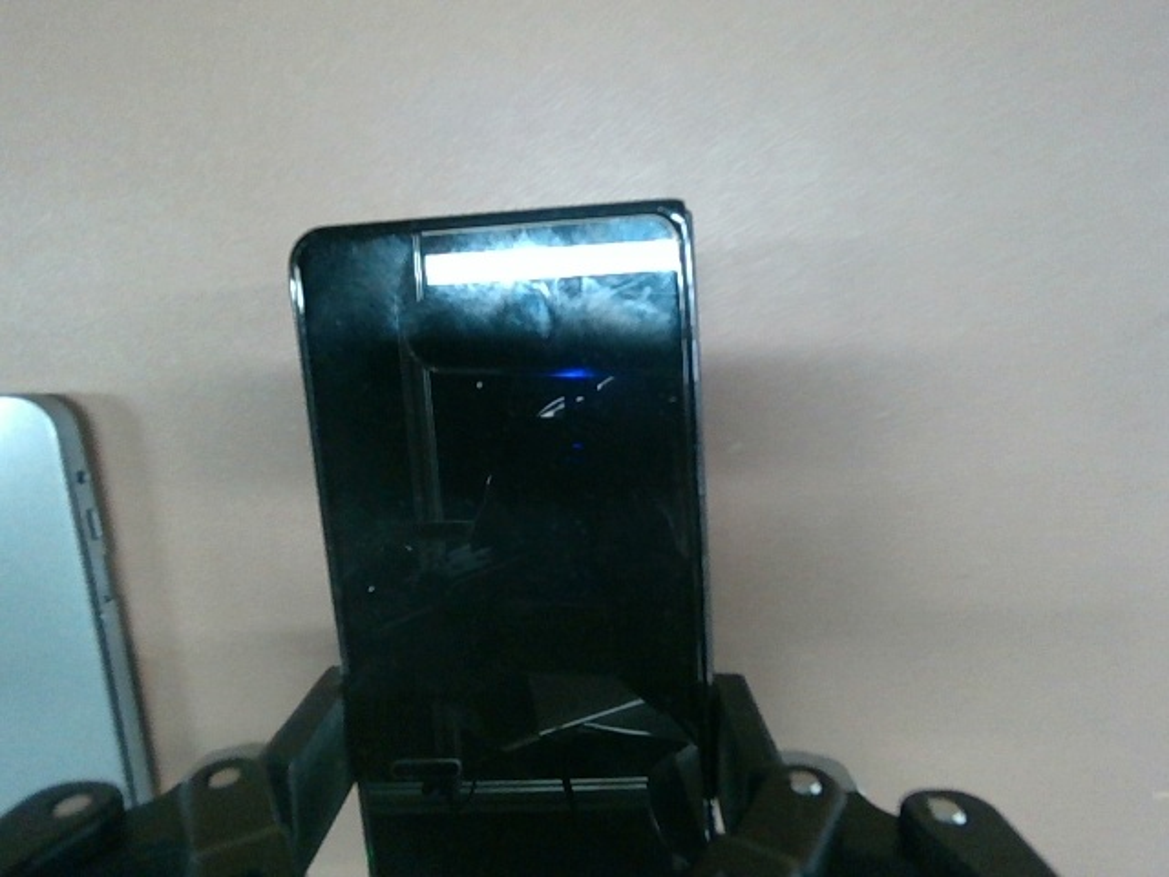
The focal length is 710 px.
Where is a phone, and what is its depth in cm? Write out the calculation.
Location: (501, 364)
Edges: (330, 562), (701, 534)
Span in pixels = sqrt((701 - 330)^2 + (562 - 534)^2) = 372 px
Real span: about 6.8 cm
Distance from the camera = focal length * real span / span in pixels = 710 * 6.8 / 372 = 13.0 cm
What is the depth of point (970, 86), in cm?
15.3
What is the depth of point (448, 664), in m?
0.13
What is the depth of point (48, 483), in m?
0.17
